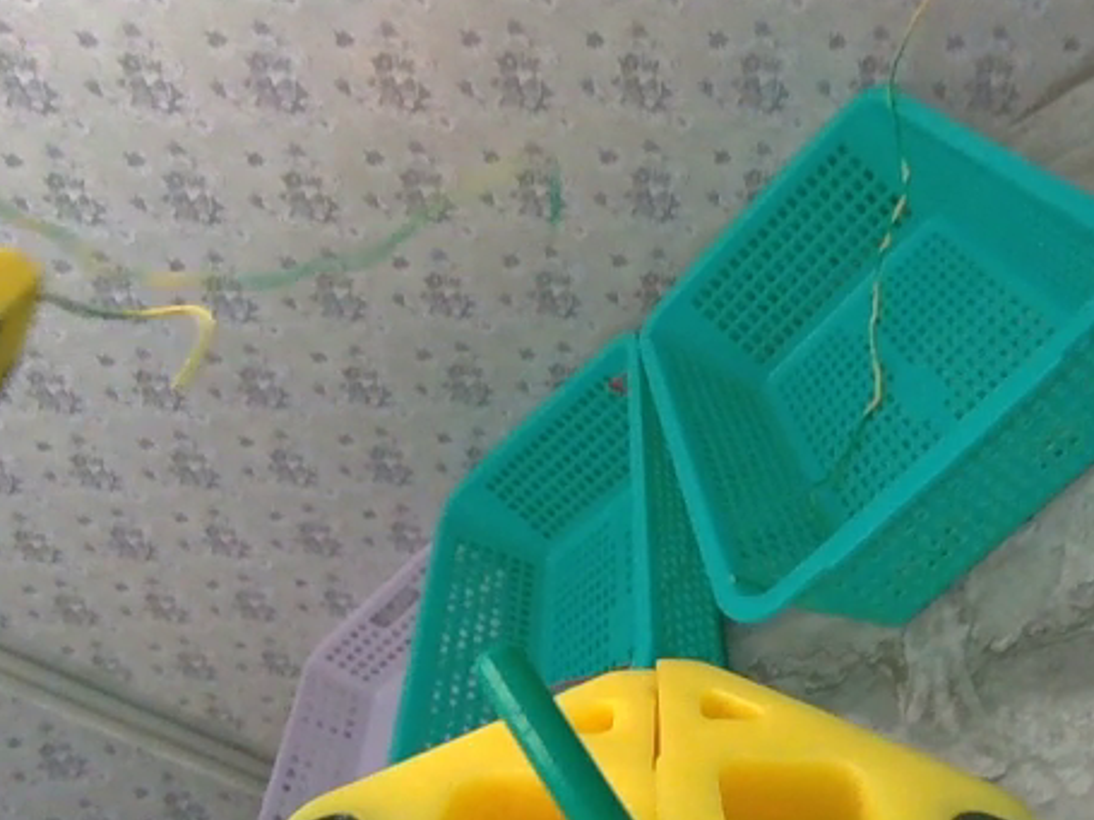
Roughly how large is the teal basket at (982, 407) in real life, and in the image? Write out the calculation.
Real span ≈ 25.9 cm
Edges: (704, 554), (1070, 188)
Span in pixels = √((1070 - 704)² + (554 - 188)²) = 518 px
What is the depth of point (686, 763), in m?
0.07
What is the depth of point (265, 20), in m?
0.64
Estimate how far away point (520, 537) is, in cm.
85.1
